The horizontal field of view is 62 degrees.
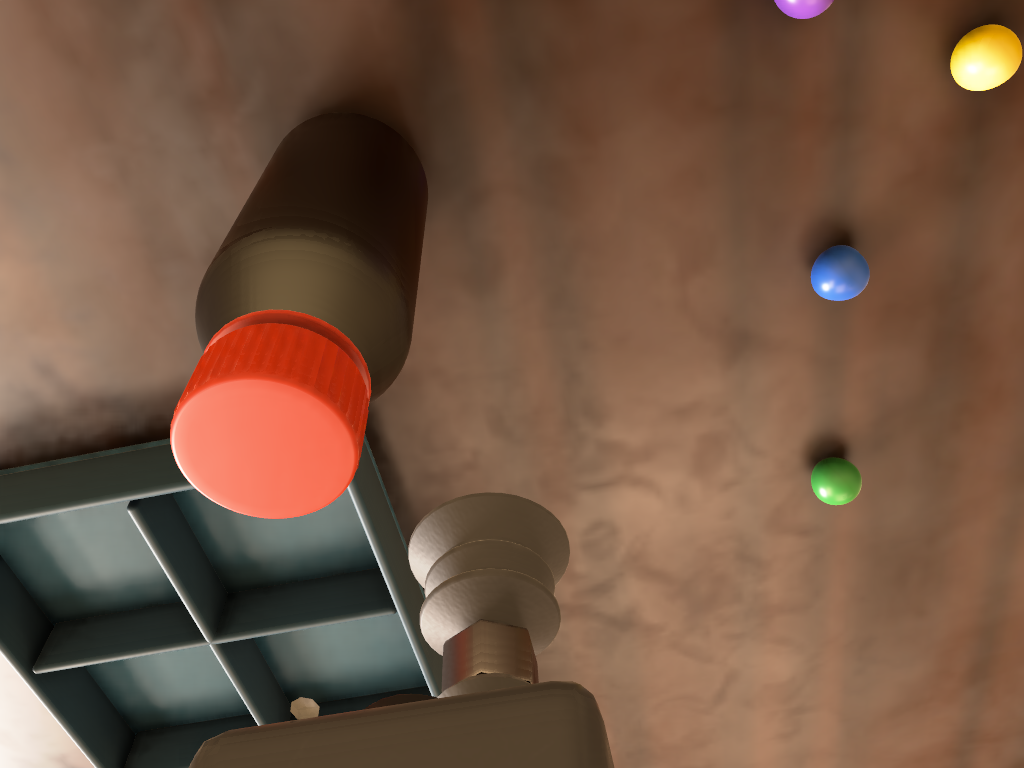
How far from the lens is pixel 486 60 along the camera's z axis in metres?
0.246

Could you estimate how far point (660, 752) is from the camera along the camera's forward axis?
1.437ft

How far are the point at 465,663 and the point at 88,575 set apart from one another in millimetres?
295

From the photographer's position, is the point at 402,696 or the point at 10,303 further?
the point at 10,303

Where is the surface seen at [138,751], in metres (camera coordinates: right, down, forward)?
(-0.173, 0.170, 0.397)

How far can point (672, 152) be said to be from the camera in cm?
26.3

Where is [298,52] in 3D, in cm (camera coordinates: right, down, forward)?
(-6.0, -9.4, 24.3)

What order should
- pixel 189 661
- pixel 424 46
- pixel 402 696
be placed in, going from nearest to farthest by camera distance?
pixel 402 696 → pixel 424 46 → pixel 189 661

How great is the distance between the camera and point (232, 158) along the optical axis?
0.259 meters

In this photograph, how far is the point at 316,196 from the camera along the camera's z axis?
0.195m

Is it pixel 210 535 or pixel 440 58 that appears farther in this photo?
pixel 210 535

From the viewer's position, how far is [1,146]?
10.02 inches

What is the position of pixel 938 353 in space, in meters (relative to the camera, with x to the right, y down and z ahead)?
(0.153, -0.011, 0.308)

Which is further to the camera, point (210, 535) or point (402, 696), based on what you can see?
point (210, 535)

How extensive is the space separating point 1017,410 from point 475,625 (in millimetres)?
287

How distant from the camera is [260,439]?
6.08 inches

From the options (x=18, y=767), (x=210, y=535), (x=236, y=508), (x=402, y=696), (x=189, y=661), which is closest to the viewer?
(x=402, y=696)

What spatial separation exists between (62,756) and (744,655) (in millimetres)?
334

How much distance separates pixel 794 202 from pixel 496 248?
0.315ft

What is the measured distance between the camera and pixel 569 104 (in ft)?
0.832

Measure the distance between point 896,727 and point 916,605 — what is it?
0.091m

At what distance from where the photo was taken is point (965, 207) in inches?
10.89

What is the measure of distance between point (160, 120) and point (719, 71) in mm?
164
